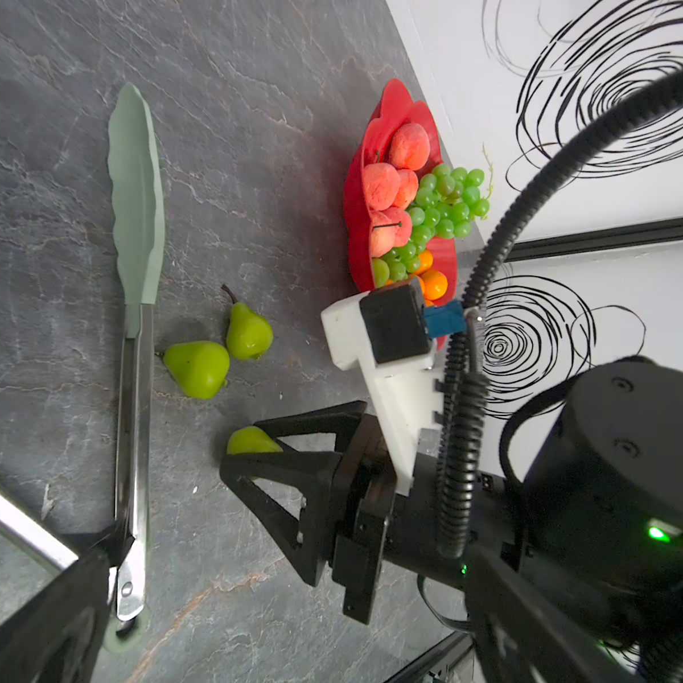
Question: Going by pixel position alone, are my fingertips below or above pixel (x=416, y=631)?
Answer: above

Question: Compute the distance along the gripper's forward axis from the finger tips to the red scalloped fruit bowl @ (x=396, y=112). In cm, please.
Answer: 37.2

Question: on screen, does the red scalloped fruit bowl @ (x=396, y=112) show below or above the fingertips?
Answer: above

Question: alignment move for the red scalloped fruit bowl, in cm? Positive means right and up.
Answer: (10.8, 11.0)

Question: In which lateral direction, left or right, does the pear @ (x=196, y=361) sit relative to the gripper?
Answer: left

